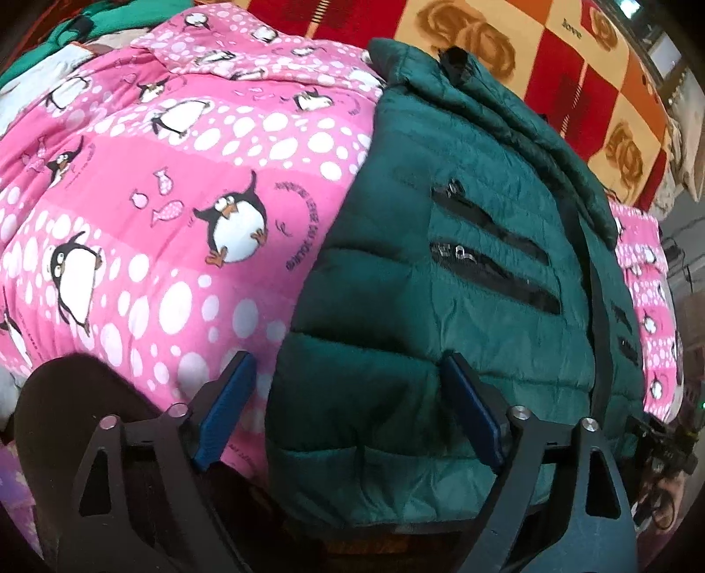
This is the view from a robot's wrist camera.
Give me the range from the camera to the pink penguin blanket at (154, 176). (Unit: millimeters) Answer in JSON. Answer: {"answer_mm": 129}
how far is it the spot at pixel (223, 477) to the pink penguin blanket at (154, 176)
(Unit: millimeters) Answer in JSON. Answer: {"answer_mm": 173}
For the log: distance between the spot at pixel (305, 290) and the spot at pixel (300, 434)? (Unit: millimeters) Answer in JSON. Answer: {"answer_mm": 57}
depth check: the spot at pixel (533, 118) beyond the spot at pixel (477, 218)? Answer in JSON. Answer: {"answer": true}
